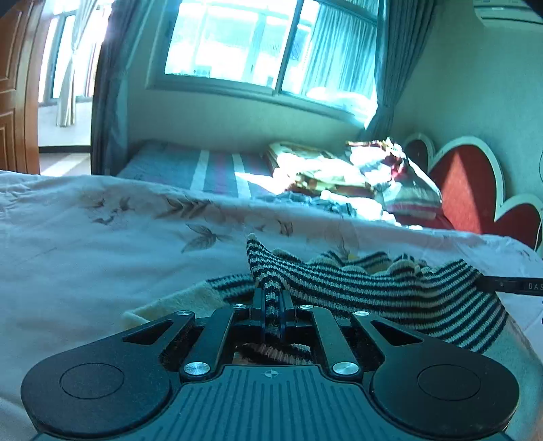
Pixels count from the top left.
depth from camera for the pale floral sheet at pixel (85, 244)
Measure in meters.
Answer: Approximately 0.20 meters.
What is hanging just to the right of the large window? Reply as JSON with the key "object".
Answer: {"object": "curtain"}
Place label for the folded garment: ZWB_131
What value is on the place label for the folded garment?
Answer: ZWB_131
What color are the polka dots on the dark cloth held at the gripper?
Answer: The dark cloth has pale stripes, not polka dots.
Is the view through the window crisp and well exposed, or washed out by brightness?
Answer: It is washed out by the bright daylight.
